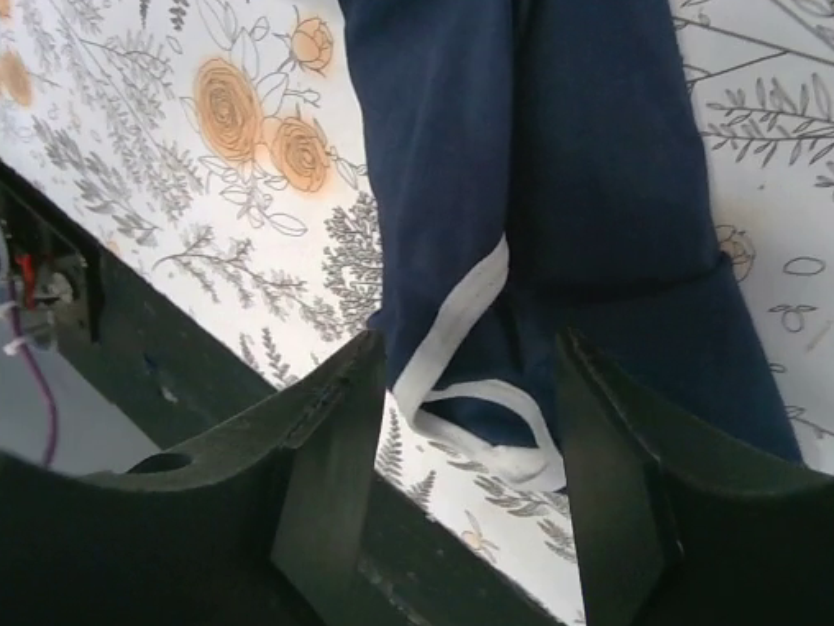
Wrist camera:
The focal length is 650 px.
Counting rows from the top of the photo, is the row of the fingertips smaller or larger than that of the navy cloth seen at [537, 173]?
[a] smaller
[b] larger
[b]
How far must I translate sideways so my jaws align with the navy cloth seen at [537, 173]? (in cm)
right 1.7 cm
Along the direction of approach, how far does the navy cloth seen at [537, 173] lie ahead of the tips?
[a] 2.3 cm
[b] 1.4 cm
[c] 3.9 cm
[c]
